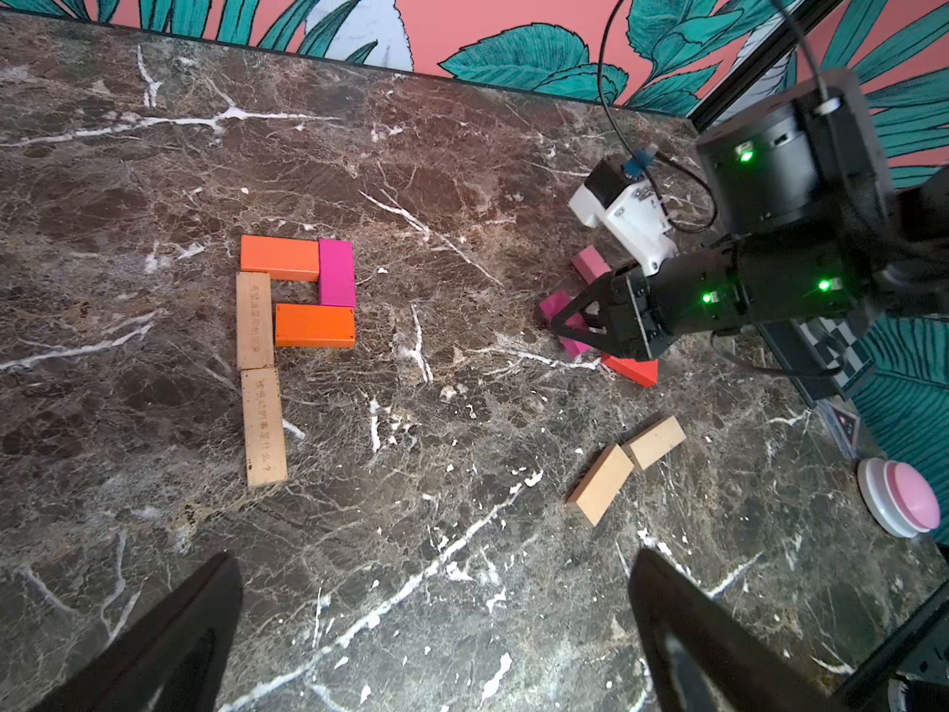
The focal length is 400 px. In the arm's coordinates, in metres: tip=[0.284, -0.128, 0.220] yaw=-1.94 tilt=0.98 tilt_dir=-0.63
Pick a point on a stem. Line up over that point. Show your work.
Stem: pixel (263, 428)
Where the gripper would land: (325, 564)
Error right in the picture ≈ -0.052 m
Error up in the picture ≈ 0.080 m
Picture right, in the arm's axes = (cos(yaw), sin(yaw)) = (cos(-1.94), sin(-1.94)) = (-0.361, -0.933)
Picture up, in the arm's axes = (-sin(yaw), cos(yaw)) = (0.933, -0.361)
Move = error right · picture right + error up · picture up = -0.052 · (-0.361, -0.933) + 0.080 · (0.933, -0.361) = (0.093, 0.020) m
New position = tip + move = (0.284, -0.128) + (0.093, 0.020) = (0.377, -0.108) m
Distance to move = √(0.093² + 0.020²) = 0.095 m
Lined up to begin with (within 0.02 m)? 0.095 ≥ 0.02, so no
